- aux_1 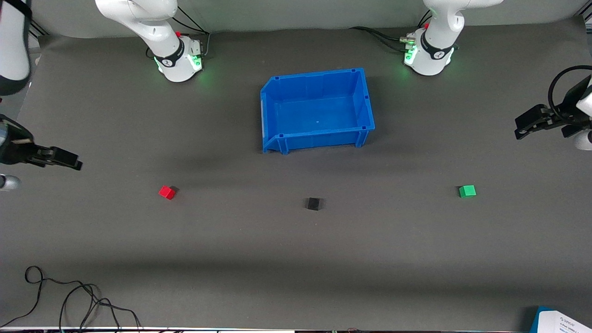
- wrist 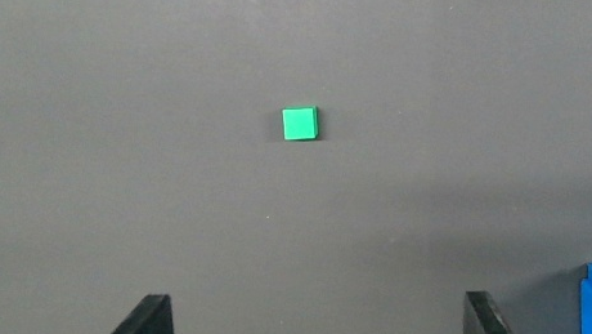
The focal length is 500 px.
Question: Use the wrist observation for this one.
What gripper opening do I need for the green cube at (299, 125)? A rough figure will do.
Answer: 0.04 m.

